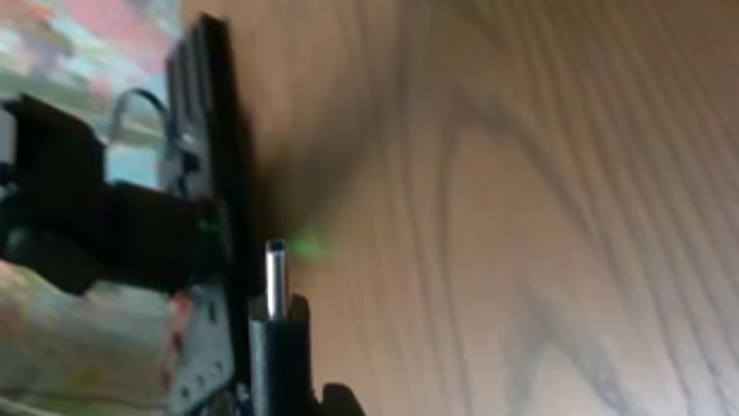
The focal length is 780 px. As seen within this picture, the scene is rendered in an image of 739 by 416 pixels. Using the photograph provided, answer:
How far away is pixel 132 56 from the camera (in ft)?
3.572

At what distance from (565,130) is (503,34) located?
0.209 ft

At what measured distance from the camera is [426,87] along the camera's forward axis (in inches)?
15.57

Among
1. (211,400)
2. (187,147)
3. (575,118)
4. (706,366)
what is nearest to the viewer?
(706,366)

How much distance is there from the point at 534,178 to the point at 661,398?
10.0 cm

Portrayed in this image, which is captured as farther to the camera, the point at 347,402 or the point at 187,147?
the point at 187,147

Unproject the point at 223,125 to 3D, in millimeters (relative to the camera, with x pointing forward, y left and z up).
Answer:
(527, 102, 57)

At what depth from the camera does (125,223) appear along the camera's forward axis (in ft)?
1.423

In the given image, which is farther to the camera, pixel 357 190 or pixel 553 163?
pixel 357 190

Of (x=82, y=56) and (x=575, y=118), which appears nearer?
(x=575, y=118)

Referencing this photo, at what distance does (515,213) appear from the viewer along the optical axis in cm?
33.4

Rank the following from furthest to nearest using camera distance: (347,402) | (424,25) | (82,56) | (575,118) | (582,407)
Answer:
(82,56), (424,25), (575,118), (582,407), (347,402)

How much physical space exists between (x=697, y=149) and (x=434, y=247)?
0.123m

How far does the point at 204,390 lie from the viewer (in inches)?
17.12

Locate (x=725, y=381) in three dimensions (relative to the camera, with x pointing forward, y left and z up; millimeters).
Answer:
(257, -107, -53)

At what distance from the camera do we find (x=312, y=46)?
1.600ft

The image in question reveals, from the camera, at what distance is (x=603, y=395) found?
0.284m

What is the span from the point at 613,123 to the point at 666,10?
0.149 feet

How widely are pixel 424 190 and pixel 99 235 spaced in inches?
7.07

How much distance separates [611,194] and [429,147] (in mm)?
104

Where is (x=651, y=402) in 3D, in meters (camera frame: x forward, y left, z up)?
(0.272, -0.091, -0.063)

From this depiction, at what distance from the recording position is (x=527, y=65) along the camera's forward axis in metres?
0.348

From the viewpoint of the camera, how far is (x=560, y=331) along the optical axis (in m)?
0.304
